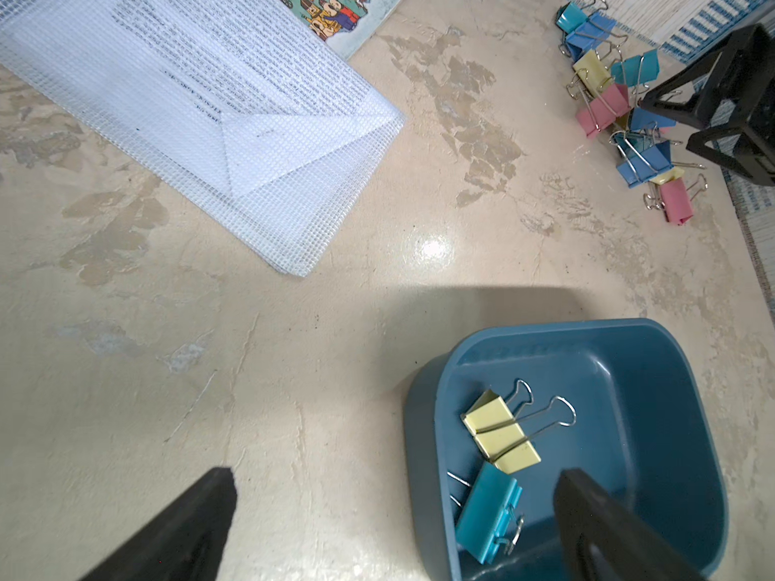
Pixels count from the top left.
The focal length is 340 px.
How far are the gripper fingertips from the yellow binder clip at (498,430)?
(1) 0.167 m
(2) 0.103 m
1
